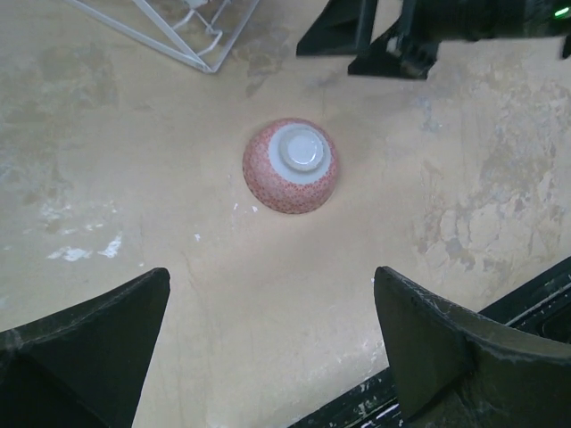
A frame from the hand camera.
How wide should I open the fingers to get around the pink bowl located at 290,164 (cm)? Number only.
10.7
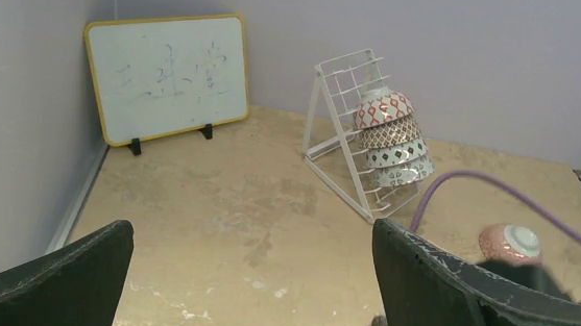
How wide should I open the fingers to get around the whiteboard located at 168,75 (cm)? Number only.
20.8
